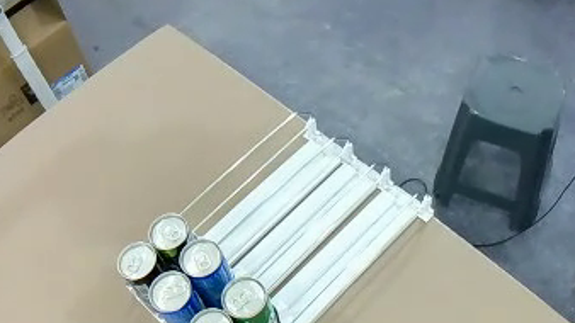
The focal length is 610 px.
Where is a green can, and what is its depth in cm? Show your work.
Location: (247, 303)
Endpoints: (234, 322), (269, 301)
Apparent size = sqrt((269 - 234)**2 + (322 - 301)**2) = 41 px
Actual size ~ 4.6 cm
Distance = focal length * actual size / apparent size = 610 * 4.6 / 41 = 68.4 cm
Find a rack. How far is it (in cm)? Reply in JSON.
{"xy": [322, 216], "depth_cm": 88.2}
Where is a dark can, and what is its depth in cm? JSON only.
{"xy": [204, 267], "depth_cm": 69.9}
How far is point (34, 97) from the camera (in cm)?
202.2
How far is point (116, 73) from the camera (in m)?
1.062
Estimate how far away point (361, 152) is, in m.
2.039
